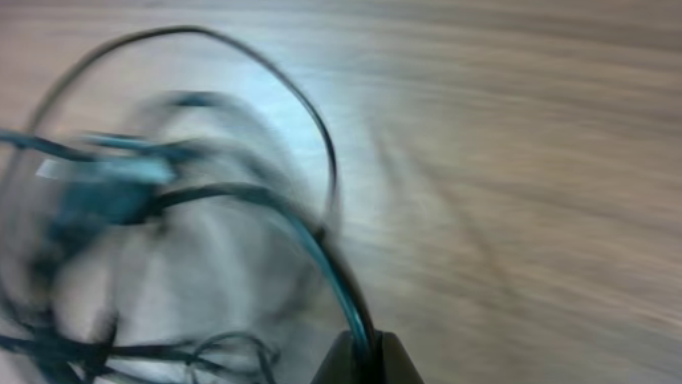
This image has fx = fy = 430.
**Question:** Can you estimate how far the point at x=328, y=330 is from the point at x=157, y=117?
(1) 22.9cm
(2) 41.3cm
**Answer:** 1

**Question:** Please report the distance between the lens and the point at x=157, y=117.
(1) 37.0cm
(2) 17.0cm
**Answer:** 1

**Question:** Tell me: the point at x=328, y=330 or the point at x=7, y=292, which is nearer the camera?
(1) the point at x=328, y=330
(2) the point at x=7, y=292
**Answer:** 1

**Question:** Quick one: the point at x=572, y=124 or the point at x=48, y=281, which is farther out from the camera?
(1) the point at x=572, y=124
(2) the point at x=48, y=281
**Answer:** 2

